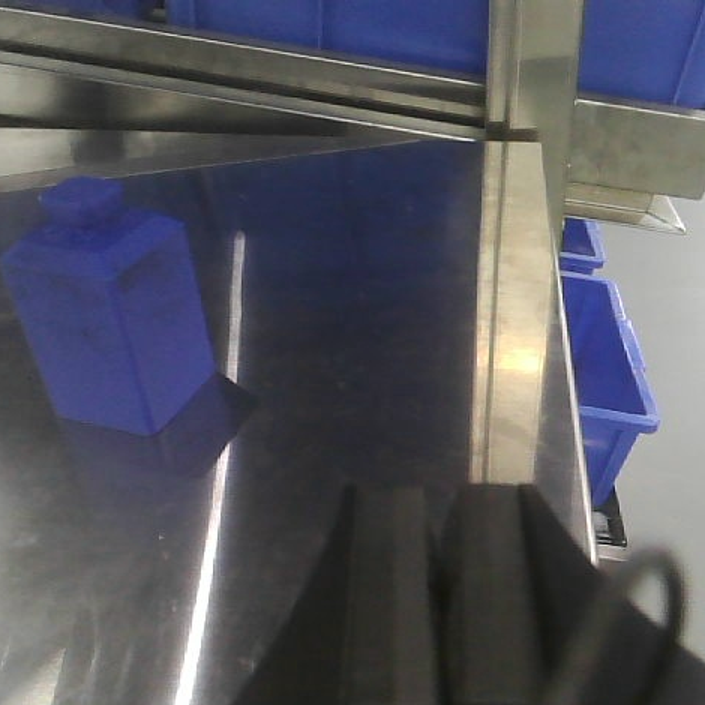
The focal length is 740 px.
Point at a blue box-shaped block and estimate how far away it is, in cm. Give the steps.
Location: (102, 285)
Opposite edges: (67, 182), (159, 428)
Size in pixels = √((159 - 67)² + (428 - 182)²) = 263 px
Physical size ≈ 9.4 cm
Distance from the camera = focal length · physical size / size in pixels = 740 · 9.4 / 263 = 26.4 cm
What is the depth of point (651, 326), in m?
2.004
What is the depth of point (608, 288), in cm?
118.2
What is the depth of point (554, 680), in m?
0.075
